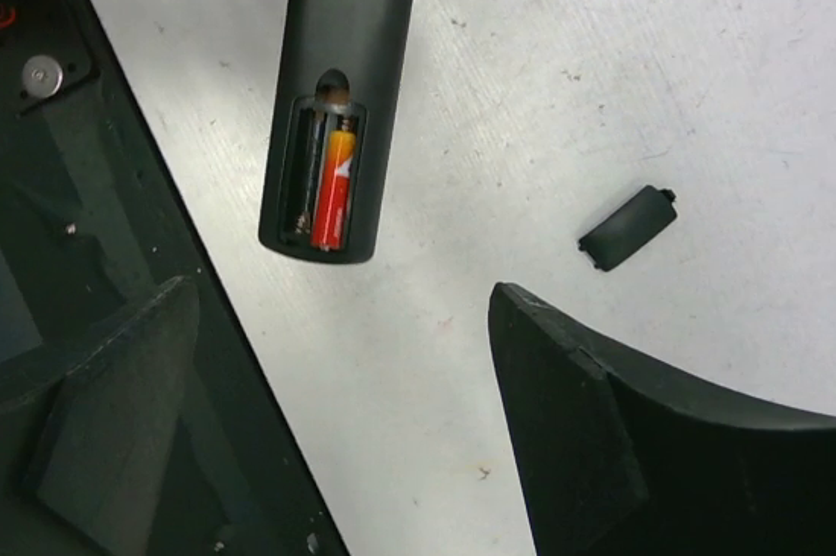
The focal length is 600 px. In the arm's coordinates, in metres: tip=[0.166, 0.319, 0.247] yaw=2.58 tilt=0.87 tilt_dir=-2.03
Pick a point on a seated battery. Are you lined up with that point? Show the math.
Seated battery: pixel (338, 180)
Spot straight below the gripper: (390, 245)
Error right in the picture ≈ -0.009 m
Error up in the picture ≈ 0.032 m
Picture right, in the arm's axes = (cos(yaw), sin(yaw)) = (cos(2.58), sin(2.58)) = (-0.846, 0.533)
Picture up, in the arm's axes = (-sin(yaw), cos(yaw)) = (-0.533, -0.846)
Move = error right × picture right + error up × picture up = -0.009 × (-0.846, 0.533) + 0.032 × (-0.533, -0.846) = (-0.009, -0.032) m
Goal = tip + move = (0.166, 0.319) + (-0.009, -0.032) = (0.157, 0.287) m
Length of the move = √((-0.009)² + (-0.032)²) = 0.033 m
Lined up (within 0.02 m)? 0.033 ≥ 0.02, so no
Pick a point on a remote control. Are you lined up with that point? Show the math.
Remote control: pixel (344, 55)
Spot straight below the gripper: (390, 245)
Error right in the picture ≈ -0.008 m
Error up in the picture ≈ 0.077 m
Picture right, in the arm's axes = (cos(yaw), sin(yaw)) = (cos(2.58), sin(2.58)) = (-0.846, 0.533)
Picture up, in the arm's axes = (-sin(yaw), cos(yaw)) = (-0.533, -0.846)
Move = error right × picture right + error up × picture up = -0.008 × (-0.846, 0.533) + 0.077 × (-0.533, -0.846) = (-0.034, -0.069) m
Goal = tip + move = (0.166, 0.319) + (-0.034, -0.069) = (0.132, 0.250) m
Length of the move = √((-0.034)² + (-0.069)²) = 0.077 m
Lined up (within 0.02 m)? 0.077 ≥ 0.02, so no
